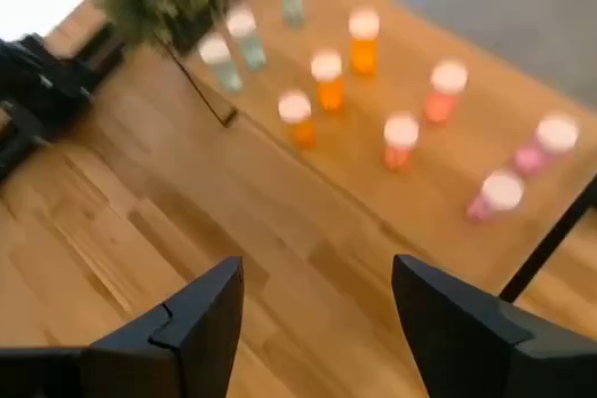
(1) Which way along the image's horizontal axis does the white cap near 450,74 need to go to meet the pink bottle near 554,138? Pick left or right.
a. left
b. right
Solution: b.
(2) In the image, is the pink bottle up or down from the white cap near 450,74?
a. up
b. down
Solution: b.
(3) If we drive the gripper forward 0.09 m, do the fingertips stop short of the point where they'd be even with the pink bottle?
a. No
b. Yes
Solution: b.
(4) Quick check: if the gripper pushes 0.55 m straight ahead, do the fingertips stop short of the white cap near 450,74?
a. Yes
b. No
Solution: b.
